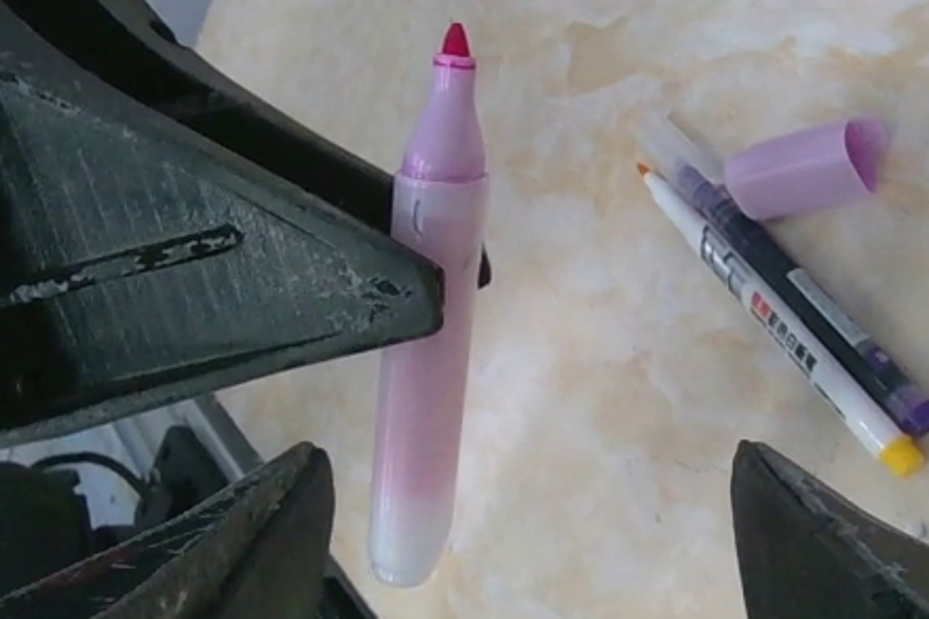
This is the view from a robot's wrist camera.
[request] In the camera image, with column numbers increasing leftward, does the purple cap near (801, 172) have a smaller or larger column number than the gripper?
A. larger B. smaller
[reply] B. smaller
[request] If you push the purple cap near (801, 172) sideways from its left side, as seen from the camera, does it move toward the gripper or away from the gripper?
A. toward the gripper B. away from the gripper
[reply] B. away from the gripper
